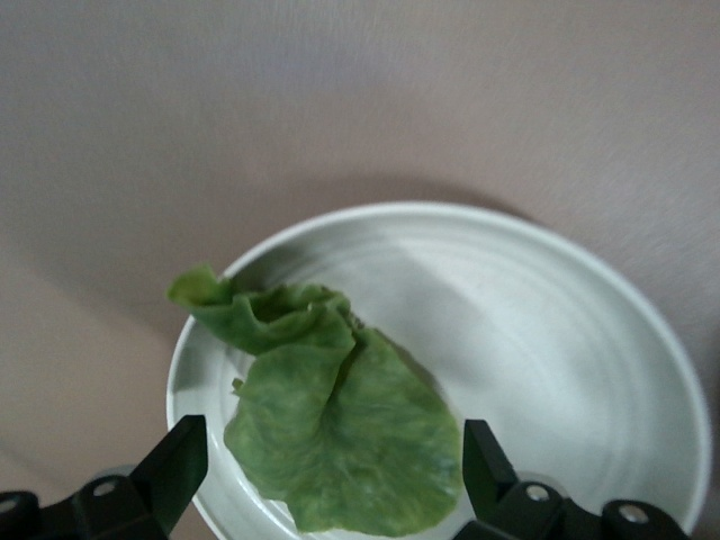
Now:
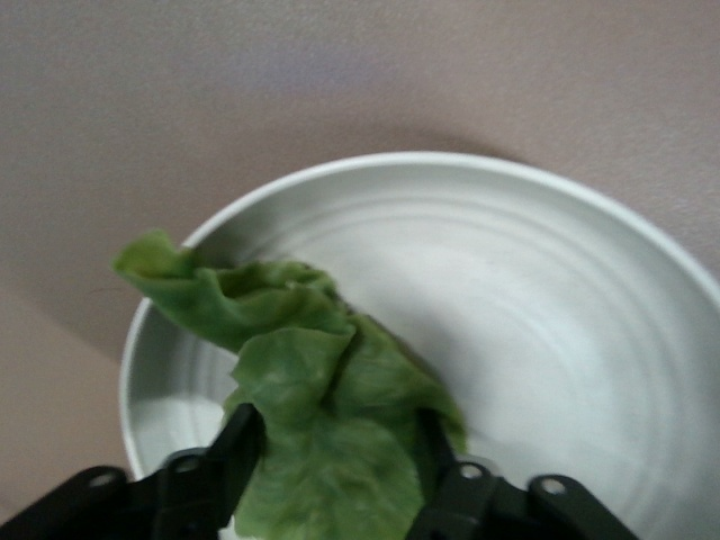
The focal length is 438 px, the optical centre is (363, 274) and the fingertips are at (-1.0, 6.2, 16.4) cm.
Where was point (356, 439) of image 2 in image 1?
[364, 433]
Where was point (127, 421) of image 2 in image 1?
[172, 408]
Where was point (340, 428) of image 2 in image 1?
[350, 423]
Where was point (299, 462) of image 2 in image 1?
[309, 450]
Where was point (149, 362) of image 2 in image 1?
[191, 361]
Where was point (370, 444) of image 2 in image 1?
[376, 439]
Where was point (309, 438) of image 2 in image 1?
[319, 431]
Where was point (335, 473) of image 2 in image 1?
[346, 460]
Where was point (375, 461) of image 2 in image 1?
[380, 453]
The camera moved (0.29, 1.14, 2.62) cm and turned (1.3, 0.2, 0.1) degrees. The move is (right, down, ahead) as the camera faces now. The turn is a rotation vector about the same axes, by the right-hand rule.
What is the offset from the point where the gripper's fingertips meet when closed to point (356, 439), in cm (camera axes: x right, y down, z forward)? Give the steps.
Match in image 1: (364, 433)
Lens distortion: small
Without the rotation = (364, 433) rotated by (-1.3, -0.2, -0.1) degrees = (363, 444)
Parallax in x = 363 - 356 = 7 px, too small to triangulate
Depth ≈ 14.8 cm
Right of the camera = (x - centre x) × depth / focal length = (356 - 363) × 14.8 / 438 = -0.2 cm
Down from the camera = (y - centre y) × depth / focal length = (439 - 274) × 14.8 / 438 = 5.6 cm
Offset = (right, down, depth) - fingertips = (-0.2, 5.6, 14.8) - (-1.0, 6.2, 16.4) = (0.8, -0.6, -1.6) cm
Between the fingers? yes
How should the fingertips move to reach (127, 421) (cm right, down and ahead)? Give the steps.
Match in image 1: (172, 408)
Lens distortion: small
Without the rotation = (172, 408) rotated by (-1.3, -0.2, -0.1) degrees = (169, 420)
Parallax in x = 169 - 127 = 42 px
Pixels from centre = 169 - 363 = -194 px
Depth = (focal length × move right - pixels from centre × move ahead) / parallax = (438 × 0.29 - (-194) × 2.62) / 42 = (127.02 - (-508.28)) / 42 = 635.3 / 42 = 15.1 cm
Right of the camera = (x - centre x) × depth / focal length = (127 - 363) × 15.1 / 438 = -8.1 cm
Down from the camera = (y - centre y) × depth / focal length = (421 - 274) × 15.1 / 438 = 5.1 cm
Offset = (right, down, depth) - fingertips = (-8.1, 5.1, 15.1) - (-1.0, 6.2, 16.4) = (-7.1, -1.1, -1.3) cm
Between the fingers? no
